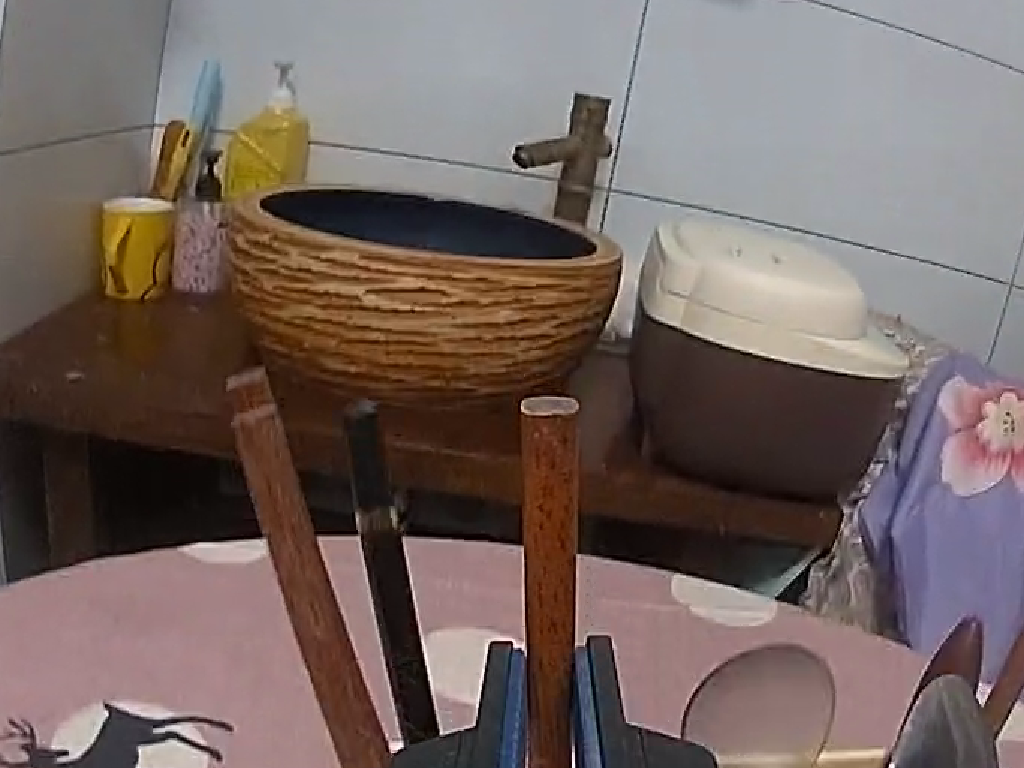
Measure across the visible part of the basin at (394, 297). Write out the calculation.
Physical size ≈ 33.9 cm
Edges: (235, 280), (607, 316)
Apparent size = √((607 − 235)² + (316 − 280)²) = 374 px
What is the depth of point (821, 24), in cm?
106.5
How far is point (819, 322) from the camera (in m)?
0.697
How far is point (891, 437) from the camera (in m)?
0.842
